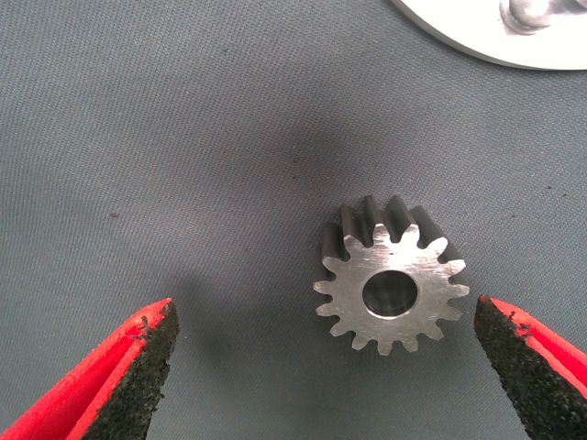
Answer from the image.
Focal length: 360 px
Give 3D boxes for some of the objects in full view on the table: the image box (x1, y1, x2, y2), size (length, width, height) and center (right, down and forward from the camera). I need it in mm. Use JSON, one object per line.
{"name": "metal gear", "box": [314, 196, 469, 355], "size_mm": [39, 37, 27], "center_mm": [26, 14, 103]}

